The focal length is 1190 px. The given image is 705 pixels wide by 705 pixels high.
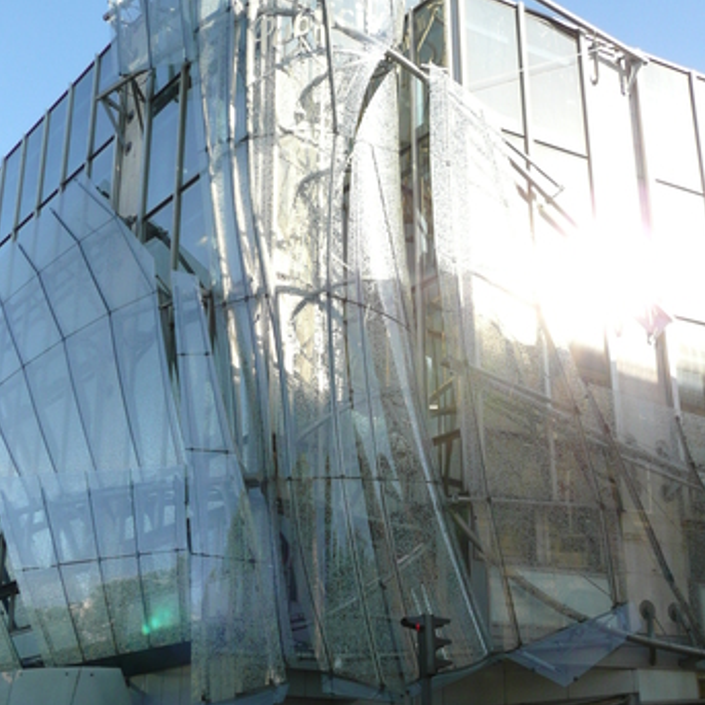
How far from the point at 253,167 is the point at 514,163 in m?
7.18

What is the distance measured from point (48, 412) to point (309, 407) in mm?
9774

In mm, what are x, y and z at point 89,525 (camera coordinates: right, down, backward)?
(-6149, 4028, -27562)

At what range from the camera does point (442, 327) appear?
2574 cm

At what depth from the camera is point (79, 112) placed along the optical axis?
36.2 meters

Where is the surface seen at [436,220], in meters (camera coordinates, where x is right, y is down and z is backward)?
(1.76, -2.73, -25.18)

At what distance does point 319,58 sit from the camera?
25382 millimetres

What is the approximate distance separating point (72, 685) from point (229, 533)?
702 centimetres

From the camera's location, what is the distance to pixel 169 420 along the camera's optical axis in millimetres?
25908

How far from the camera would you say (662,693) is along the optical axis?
24.8 m

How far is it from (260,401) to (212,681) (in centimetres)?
549

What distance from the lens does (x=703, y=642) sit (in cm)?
2592

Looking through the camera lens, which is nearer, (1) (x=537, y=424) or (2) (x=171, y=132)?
(1) (x=537, y=424)

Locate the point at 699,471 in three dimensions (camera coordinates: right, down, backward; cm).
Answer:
(822, 282, -2800)

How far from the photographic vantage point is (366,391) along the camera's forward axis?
22.7 metres

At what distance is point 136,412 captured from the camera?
2684 centimetres

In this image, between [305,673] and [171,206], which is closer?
[305,673]

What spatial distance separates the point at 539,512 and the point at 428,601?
3.68 metres

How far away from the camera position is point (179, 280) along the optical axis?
26.4m

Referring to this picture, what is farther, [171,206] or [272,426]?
[171,206]

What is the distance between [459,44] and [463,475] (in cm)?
1094
